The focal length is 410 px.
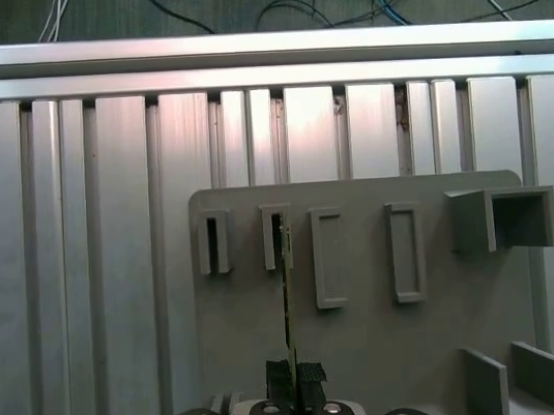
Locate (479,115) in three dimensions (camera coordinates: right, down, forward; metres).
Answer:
(0.131, -0.059, 0.268)

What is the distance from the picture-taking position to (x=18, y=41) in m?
1.110

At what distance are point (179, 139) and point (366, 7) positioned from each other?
106.1 cm

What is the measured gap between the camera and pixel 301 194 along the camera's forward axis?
25.2 cm

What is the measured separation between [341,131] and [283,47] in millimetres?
65

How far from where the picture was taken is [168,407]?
0.815 ft

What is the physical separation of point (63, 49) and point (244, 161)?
0.136 meters

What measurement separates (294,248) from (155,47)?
155 millimetres

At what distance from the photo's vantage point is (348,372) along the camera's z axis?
246 millimetres

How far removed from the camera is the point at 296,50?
26.5 centimetres

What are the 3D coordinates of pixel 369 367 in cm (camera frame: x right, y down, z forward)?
(5.6, 9.8, 24.7)

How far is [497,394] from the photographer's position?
216 mm

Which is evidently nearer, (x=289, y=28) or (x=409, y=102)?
(x=409, y=102)

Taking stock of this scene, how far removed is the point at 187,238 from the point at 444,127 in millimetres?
178

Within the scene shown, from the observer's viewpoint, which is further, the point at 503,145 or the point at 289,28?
the point at 289,28

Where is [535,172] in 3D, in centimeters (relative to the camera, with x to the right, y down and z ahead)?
(16.7, -2.3, 26.7)

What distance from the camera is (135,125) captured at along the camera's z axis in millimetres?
260

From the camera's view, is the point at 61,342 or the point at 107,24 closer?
the point at 61,342

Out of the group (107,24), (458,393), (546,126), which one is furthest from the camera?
(107,24)

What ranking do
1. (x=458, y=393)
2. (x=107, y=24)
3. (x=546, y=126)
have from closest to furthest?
(x=458, y=393) < (x=546, y=126) < (x=107, y=24)

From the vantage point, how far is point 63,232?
9.99 inches

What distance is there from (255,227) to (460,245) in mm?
124

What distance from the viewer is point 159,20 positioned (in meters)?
1.120
